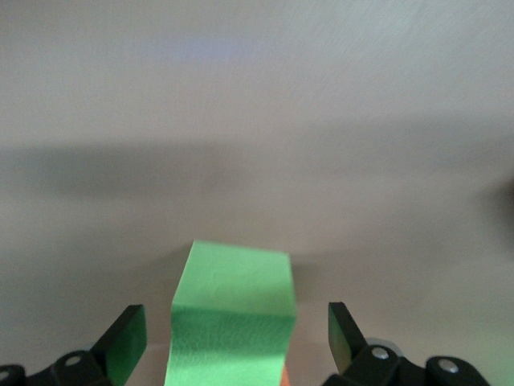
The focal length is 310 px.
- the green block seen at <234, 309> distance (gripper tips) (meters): 0.03
